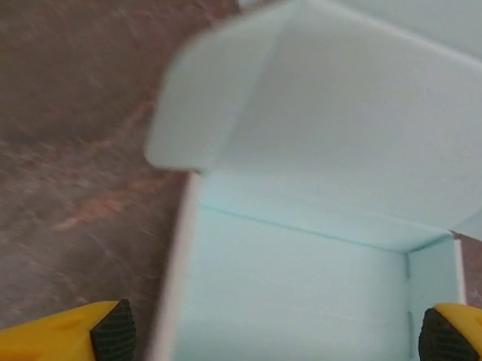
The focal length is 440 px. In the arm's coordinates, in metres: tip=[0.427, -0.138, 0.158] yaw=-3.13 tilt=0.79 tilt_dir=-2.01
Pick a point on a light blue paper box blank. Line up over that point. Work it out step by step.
Light blue paper box blank: pixel (346, 135)
Spot straight below the gripper: (187, 299)
Offset right in the image: about 0.053 m
Offset up in the image: about 0.063 m
Image right, in the arm's axes = (cos(yaw), sin(yaw)) = (cos(-3.13), sin(-3.13)) = (-1.000, -0.012)
Image up, in the arm's axes = (-sin(yaw), cos(yaw)) = (0.012, -1.000)
Move = offset right * image right + offset up * image up = 0.053 * (-1.000, -0.012) + 0.063 * (0.012, -1.000) = (-0.052, -0.064) m
Target = tip + move = (0.427, -0.138) + (-0.052, -0.064) = (0.375, -0.202) m
Distance to move = sqrt((-0.052)^2 + (-0.064)^2) = 0.082 m
Already lined up (within 0.02 m)? 0.082 >= 0.02, so no
